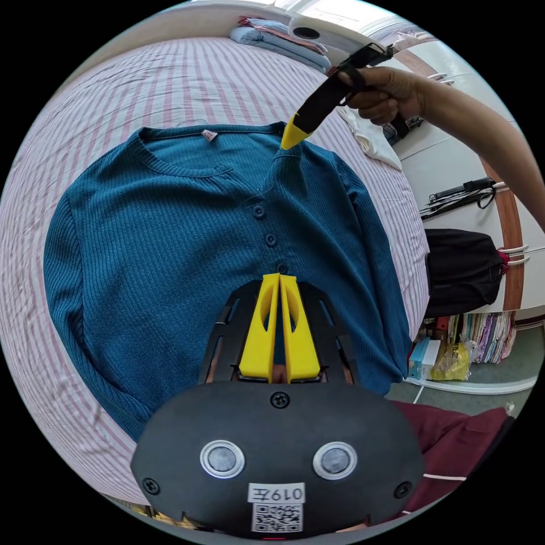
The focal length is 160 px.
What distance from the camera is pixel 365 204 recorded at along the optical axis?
1.070ft

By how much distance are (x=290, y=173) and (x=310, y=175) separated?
0.279ft

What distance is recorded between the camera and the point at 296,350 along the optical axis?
0.231ft

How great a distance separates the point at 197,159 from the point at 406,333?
73.9 cm

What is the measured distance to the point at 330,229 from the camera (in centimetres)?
30.6

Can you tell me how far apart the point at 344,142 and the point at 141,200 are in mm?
628

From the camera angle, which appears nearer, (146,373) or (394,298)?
(146,373)

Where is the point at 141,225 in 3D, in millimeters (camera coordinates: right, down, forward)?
(-175, -68, 161)

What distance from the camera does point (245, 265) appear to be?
0.218 meters

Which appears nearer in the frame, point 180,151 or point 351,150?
point 180,151

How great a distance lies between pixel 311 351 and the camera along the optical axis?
0.227ft

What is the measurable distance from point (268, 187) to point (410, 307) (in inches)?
26.11

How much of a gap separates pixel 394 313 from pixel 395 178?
68.3 centimetres

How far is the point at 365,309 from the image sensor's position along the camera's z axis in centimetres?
33.8

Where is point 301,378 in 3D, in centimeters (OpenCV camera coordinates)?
(1.2, 4.4, 6.1)

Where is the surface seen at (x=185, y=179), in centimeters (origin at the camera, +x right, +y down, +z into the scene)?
(-12.9, -14.3, 19.0)

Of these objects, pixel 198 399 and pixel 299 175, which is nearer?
pixel 198 399

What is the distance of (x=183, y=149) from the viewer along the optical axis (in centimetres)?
19.1

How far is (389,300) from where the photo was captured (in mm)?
369

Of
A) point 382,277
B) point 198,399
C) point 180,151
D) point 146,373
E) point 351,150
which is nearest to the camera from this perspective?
point 198,399

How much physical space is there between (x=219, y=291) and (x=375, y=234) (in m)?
0.372

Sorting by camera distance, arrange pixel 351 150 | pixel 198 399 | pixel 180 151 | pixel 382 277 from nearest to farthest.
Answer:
pixel 198 399 < pixel 180 151 < pixel 382 277 < pixel 351 150

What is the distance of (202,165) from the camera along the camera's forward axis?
0.205 metres
